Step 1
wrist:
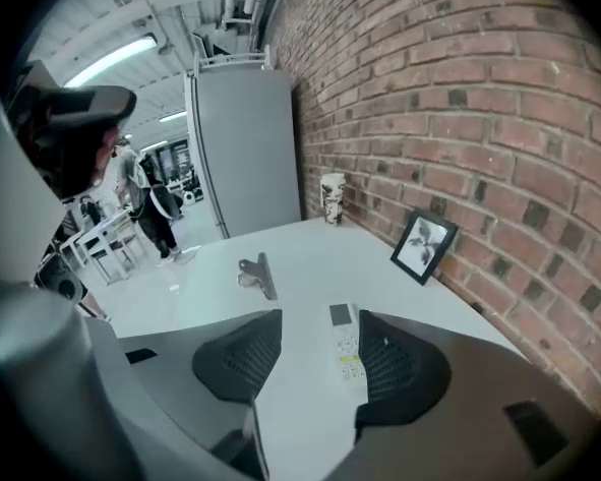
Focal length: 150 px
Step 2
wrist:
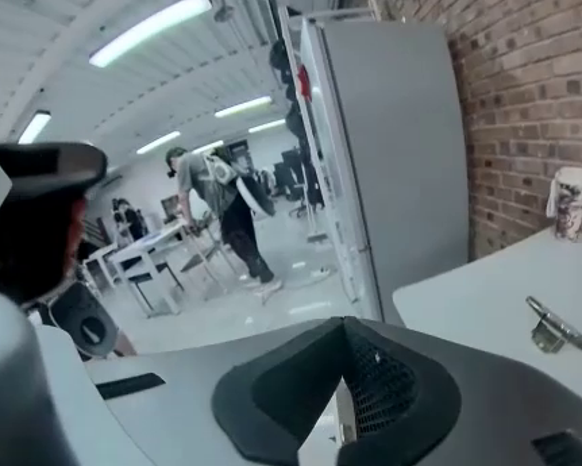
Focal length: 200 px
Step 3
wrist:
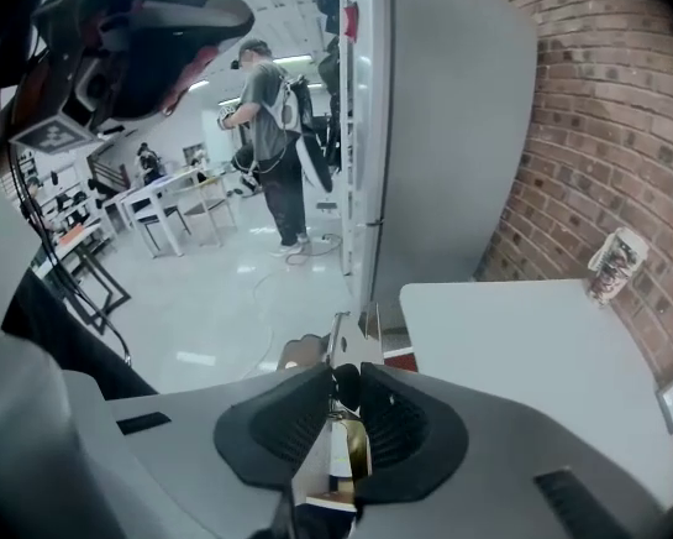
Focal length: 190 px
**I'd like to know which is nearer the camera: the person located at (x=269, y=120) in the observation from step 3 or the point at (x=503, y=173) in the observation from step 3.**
the point at (x=503, y=173) in the observation from step 3

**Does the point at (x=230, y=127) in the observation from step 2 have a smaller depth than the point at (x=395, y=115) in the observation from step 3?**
no

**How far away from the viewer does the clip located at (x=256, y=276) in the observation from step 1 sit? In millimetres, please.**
348 millimetres

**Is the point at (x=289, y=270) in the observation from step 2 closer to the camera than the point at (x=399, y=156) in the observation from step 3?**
no

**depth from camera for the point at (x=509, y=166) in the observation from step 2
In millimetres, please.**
422 millimetres

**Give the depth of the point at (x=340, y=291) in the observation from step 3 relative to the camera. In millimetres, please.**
1298 millimetres

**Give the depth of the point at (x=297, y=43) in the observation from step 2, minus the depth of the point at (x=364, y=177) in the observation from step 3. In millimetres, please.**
369 millimetres

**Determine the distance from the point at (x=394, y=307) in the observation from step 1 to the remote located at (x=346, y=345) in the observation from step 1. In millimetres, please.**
129 millimetres

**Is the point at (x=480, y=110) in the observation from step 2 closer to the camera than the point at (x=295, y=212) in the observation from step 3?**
yes

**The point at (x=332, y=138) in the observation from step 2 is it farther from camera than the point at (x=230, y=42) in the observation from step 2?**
no

